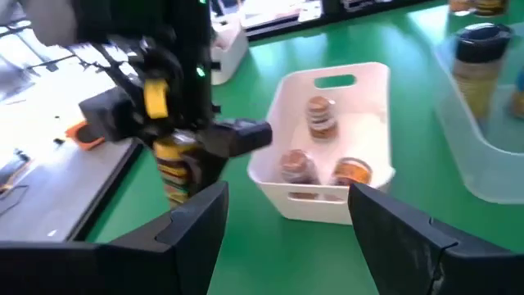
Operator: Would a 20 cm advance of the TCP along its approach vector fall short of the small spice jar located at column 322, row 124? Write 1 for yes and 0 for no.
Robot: 1
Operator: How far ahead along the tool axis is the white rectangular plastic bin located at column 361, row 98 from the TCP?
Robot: 28.0 cm.
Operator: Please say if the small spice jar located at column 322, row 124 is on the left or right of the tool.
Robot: Right.
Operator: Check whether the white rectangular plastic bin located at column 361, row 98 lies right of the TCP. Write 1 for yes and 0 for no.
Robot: 1
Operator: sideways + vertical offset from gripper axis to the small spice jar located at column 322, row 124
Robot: Right: 6.6 cm and down: 3.2 cm.
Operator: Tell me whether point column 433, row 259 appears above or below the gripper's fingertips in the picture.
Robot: Below.
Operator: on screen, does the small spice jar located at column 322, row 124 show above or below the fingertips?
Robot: Above.
